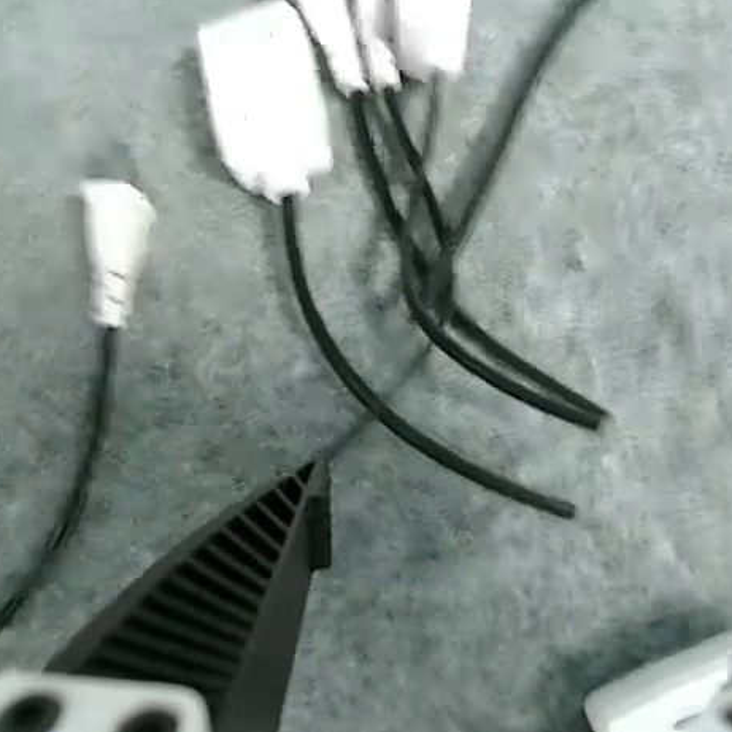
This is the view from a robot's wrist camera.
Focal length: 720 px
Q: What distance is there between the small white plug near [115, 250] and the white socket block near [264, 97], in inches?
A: ~2.3 in
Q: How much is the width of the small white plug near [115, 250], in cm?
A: ~1.8 cm
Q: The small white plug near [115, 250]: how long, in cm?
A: ~3.6 cm
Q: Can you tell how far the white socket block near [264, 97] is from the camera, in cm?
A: ~19.9 cm
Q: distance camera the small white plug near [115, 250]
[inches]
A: ~7.8 in
